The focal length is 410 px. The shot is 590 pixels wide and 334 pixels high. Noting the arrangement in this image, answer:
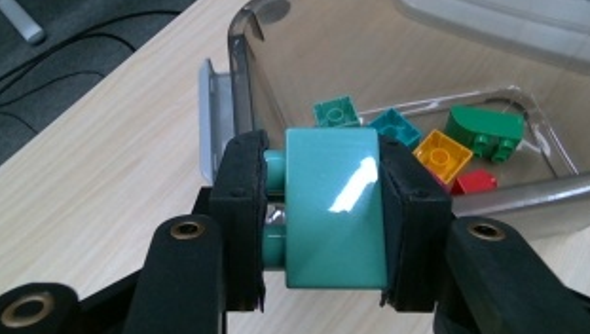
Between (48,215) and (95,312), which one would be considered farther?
(48,215)

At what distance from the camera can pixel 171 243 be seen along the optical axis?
0.221 feet

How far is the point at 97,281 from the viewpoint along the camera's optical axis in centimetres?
31.6

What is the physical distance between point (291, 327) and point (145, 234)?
13.8 cm

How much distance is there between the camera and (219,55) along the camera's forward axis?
414 mm

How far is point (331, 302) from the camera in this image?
0.935 ft

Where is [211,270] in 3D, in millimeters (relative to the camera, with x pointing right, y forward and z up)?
(-13, 62, -15)

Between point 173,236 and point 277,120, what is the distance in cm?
22.5

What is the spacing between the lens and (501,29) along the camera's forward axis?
0.295 metres

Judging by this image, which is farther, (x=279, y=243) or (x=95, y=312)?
(x=279, y=243)

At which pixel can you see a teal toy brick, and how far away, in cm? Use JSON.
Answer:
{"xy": [332, 207], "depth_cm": 9.0}

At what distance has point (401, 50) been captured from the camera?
0.984 ft

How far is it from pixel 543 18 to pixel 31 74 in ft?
5.160

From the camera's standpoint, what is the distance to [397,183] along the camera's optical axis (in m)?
0.083

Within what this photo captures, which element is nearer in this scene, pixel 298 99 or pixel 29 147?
pixel 298 99

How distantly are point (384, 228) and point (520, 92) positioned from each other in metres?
0.311

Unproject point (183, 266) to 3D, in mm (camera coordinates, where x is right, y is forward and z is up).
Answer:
(-17, 62, -15)

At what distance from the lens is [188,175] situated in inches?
13.77
